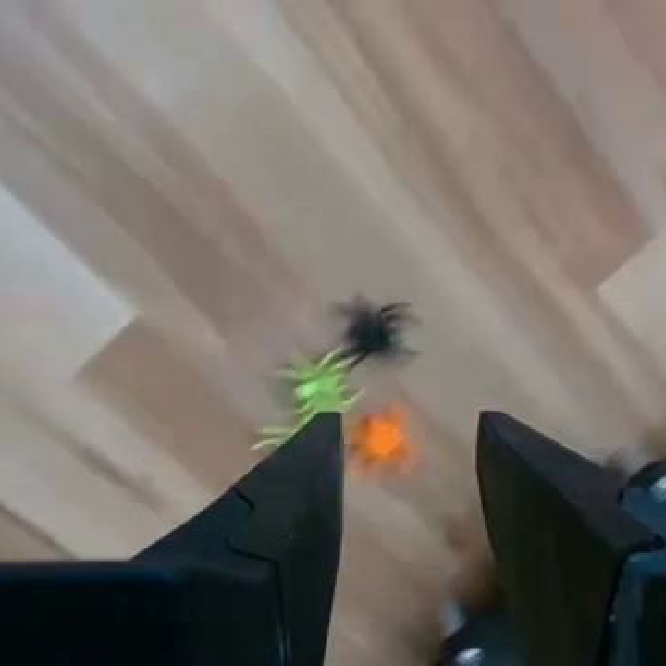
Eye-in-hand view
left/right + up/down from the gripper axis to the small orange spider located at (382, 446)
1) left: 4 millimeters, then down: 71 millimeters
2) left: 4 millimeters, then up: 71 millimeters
1) left: 4 millimeters, then down: 71 millimeters
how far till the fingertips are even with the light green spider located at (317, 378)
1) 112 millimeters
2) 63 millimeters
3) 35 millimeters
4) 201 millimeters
1) 112 millimeters
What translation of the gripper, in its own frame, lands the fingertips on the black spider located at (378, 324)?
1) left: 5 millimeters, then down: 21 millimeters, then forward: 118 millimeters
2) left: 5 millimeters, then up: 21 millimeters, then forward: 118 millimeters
1) left: 5 millimeters, then down: 21 millimeters, then forward: 118 millimeters
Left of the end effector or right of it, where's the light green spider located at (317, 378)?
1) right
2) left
2) left
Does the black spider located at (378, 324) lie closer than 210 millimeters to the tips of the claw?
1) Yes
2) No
1) Yes
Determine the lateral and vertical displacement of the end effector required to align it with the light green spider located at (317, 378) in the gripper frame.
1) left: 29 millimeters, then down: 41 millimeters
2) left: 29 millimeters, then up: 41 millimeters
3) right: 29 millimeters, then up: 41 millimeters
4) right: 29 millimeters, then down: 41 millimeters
1) left: 29 millimeters, then down: 41 millimeters
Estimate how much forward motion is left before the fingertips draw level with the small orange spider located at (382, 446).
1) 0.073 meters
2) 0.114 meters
2) 0.114 meters
